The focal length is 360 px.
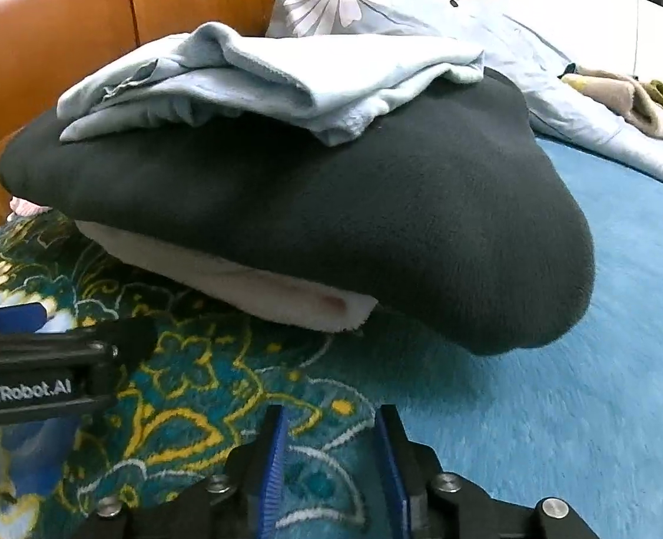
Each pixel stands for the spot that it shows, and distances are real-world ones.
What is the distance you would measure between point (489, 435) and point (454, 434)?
0.051 ft

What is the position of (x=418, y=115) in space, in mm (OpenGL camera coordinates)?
(37, 67, -142)

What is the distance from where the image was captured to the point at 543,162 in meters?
0.13

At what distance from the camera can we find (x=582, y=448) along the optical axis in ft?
0.38

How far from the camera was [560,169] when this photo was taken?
29.6 centimetres

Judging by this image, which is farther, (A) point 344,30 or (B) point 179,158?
(A) point 344,30

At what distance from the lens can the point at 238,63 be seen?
0.12 metres

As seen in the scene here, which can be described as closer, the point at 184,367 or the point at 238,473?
the point at 238,473

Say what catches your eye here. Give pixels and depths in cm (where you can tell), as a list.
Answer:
- orange-brown wooden headboard (93,24)
- blue blanket (624,419): 12.0 cm
- flower-print pillow (342,0)
- pale blue garment (270,83)

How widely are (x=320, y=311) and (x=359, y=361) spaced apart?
2.9 centimetres

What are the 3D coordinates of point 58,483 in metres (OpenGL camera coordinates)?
(-0.130, -0.094, -0.110)

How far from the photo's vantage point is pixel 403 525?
64 mm

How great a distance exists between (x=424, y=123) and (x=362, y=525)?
6.18 inches

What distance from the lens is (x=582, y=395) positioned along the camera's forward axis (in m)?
0.13

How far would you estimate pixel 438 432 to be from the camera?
0.13m

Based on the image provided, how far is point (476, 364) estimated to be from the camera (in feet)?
0.51

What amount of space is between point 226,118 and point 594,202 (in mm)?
291
